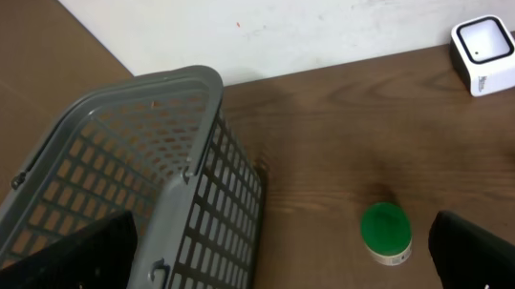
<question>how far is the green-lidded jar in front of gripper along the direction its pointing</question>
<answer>0.241 meters</answer>
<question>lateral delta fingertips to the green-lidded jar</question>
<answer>Right by 0.142 meters</answer>
